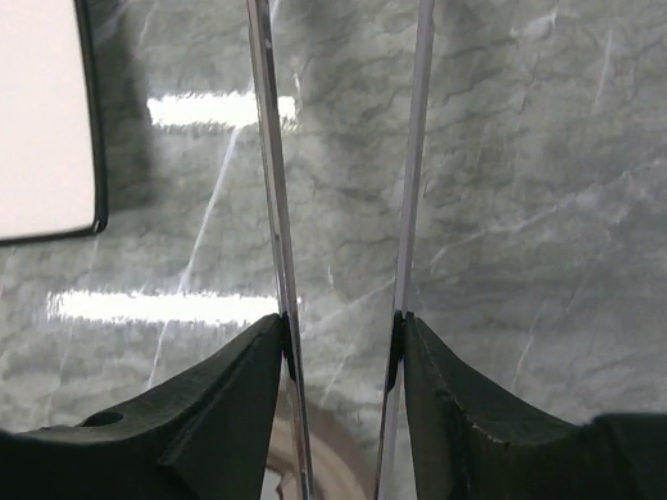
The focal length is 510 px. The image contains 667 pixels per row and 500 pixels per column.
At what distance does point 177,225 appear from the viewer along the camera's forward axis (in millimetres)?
210

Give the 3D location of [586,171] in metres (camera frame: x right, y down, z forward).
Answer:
(0.096, -0.030, 0.187)

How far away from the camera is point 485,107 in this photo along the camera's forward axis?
18.7 cm

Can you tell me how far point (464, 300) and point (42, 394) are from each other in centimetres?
19.4

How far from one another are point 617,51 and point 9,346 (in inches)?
10.95

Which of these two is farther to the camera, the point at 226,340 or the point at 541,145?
the point at 226,340

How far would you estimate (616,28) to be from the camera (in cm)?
17.7

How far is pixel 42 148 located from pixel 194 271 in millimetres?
71

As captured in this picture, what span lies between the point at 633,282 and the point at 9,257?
0.850ft

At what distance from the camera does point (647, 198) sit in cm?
18.6

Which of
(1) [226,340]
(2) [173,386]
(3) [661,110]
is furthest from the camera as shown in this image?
(1) [226,340]

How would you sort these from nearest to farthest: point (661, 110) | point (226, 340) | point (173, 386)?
1. point (173, 386)
2. point (661, 110)
3. point (226, 340)

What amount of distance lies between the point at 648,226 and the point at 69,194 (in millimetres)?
218

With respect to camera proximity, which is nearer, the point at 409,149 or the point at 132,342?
the point at 409,149

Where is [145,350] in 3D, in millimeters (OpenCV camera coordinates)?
(-82, 44, 223)

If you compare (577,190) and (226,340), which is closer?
(577,190)

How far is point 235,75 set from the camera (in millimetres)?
196

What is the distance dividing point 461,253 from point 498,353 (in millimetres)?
45

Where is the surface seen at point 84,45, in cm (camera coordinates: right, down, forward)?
(-8.8, -7.2, 18.3)

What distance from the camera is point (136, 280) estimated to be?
0.711ft

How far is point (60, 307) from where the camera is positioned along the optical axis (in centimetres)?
22.3

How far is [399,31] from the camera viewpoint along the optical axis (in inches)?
7.33

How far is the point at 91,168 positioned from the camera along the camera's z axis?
18.5 cm
